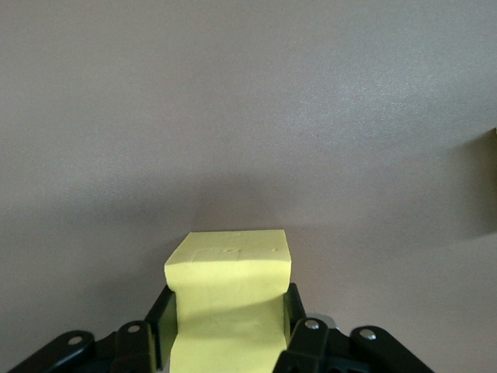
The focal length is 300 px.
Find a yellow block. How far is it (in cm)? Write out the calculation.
Position in the image: (228, 277)
Edges: (177, 301), (282, 301)
Apparent span = 282 − 177 = 105 px
Real span ≈ 5.0 cm
Depth = focal length × real span / apparent span = 300 × 5.0 / 105 = 14.3 cm
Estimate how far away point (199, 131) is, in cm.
19.0
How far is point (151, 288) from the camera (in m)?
0.203
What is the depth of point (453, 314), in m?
0.199
